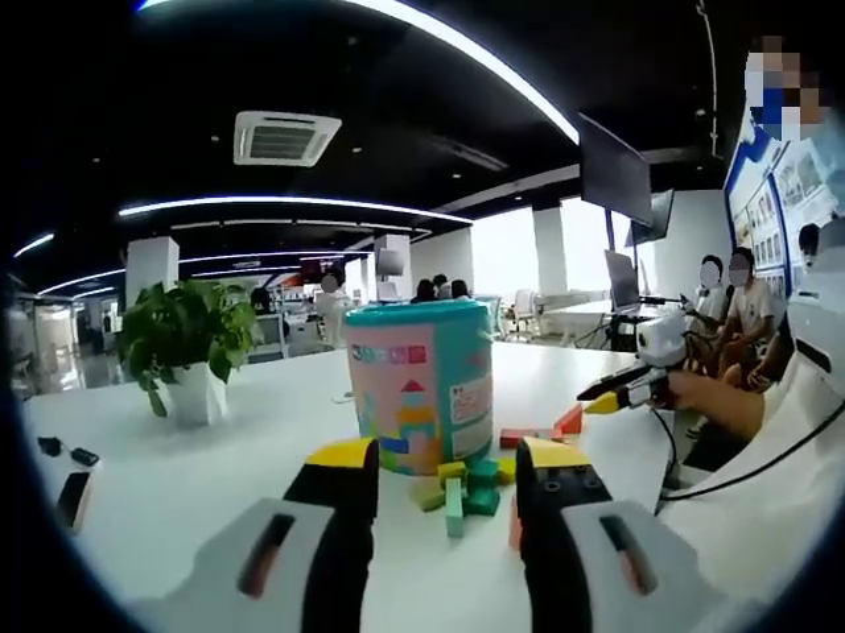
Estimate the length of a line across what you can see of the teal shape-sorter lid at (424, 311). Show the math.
Physical size ≈ 16.7 cm
Opposite edges: (346, 317), (487, 307)
Size in the image = √((487 − 346)² + (317 − 307)²) = 141 px
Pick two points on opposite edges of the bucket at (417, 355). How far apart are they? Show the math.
Physical size ≈ 17.1 cm
Opposite edges: (354, 393), (491, 383)
Size in the image = √((491 − 354)² + (393 − 383)²) = 137 px
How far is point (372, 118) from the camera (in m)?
2.314
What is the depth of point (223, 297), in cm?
46.3
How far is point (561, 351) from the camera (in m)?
0.896
